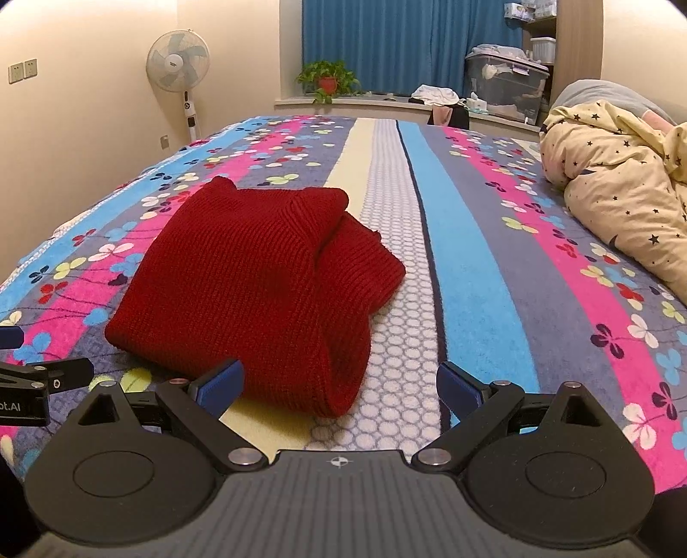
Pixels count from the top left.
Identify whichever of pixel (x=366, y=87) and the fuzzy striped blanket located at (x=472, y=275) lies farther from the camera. pixel (x=366, y=87)
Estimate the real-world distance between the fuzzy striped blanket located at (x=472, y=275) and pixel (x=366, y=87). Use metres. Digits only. 2.492
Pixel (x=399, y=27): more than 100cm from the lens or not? Yes.
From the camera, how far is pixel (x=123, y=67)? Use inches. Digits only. 48.5
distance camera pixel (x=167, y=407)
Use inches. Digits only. 2.8
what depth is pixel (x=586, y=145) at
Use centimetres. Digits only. 54.9
